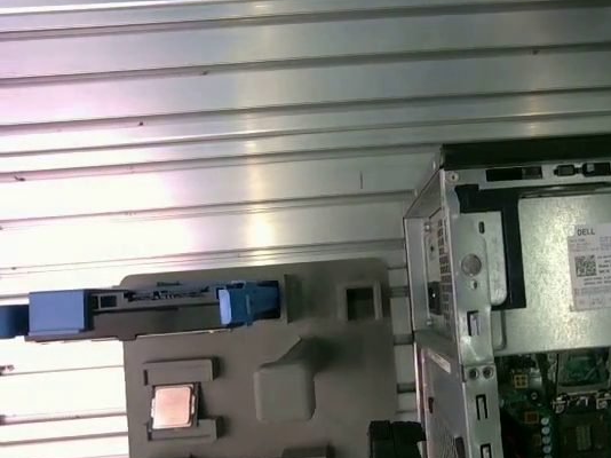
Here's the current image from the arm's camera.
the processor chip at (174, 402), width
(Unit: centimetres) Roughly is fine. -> 3 cm
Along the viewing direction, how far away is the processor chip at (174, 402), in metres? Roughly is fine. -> 0.35 m
